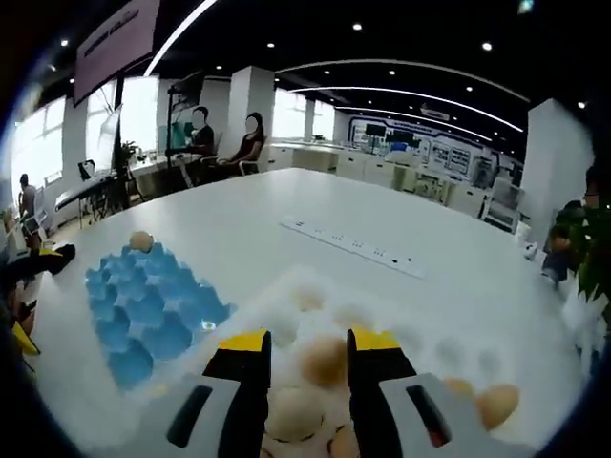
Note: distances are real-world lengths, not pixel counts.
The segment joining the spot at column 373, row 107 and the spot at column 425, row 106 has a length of 1.8m.
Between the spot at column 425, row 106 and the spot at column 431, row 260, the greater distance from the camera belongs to the spot at column 425, row 106.
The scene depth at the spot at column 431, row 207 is 0.7m.
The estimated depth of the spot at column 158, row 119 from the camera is 2.9m.
